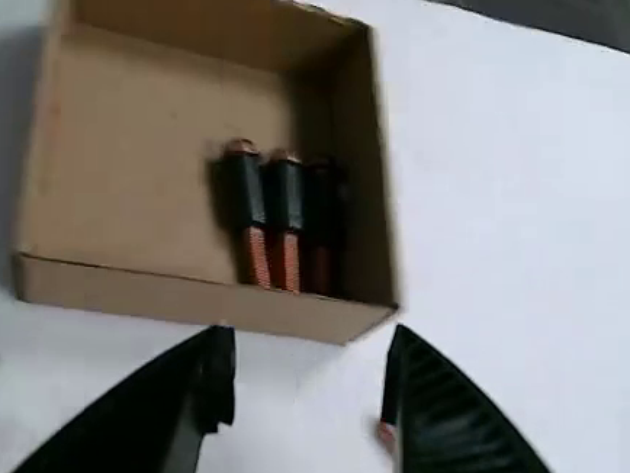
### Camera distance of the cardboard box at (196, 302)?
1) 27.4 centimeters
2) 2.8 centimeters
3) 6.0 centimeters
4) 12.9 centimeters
1)

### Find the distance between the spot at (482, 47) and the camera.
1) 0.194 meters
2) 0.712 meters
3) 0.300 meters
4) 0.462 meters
4)

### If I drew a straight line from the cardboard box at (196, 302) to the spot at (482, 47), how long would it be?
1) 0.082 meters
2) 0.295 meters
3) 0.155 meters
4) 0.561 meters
2)

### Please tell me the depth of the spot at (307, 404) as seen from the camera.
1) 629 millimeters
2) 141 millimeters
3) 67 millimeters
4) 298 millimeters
4)

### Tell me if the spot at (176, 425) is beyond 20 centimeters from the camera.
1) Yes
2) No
2)

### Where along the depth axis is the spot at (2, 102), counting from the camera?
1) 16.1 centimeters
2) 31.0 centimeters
2)

